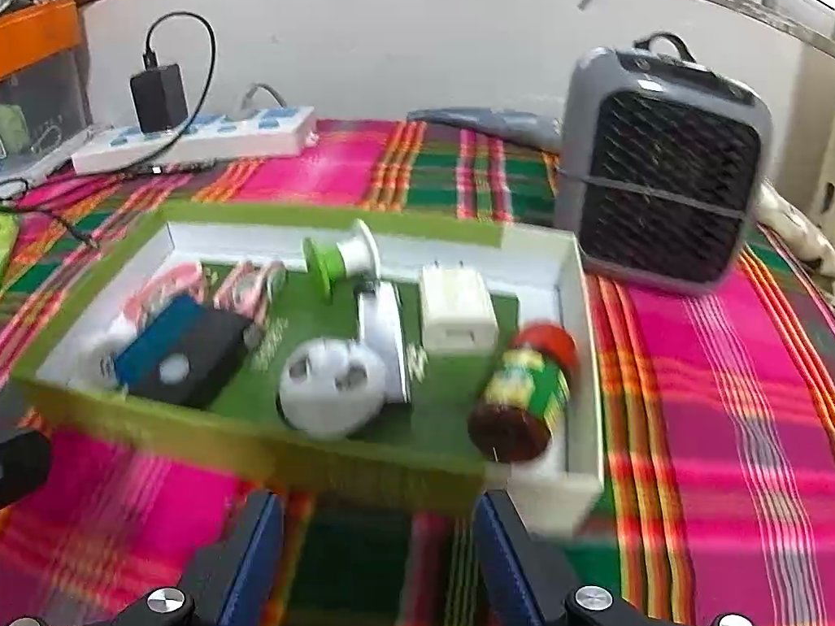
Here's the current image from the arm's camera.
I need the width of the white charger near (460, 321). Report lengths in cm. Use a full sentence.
The white charger near (460, 321) is roughly 3.2 cm across.
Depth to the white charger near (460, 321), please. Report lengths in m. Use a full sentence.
The estimated depth of the white charger near (460, 321) from the camera is 0.211 m.
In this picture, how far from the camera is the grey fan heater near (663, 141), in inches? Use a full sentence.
The grey fan heater near (663, 141) appears at a camera distance of 7.6 in.
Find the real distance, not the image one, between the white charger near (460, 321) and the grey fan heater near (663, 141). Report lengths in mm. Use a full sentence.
The grey fan heater near (663, 141) lies at a distance from the white charger near (460, 321) of about 138 mm.
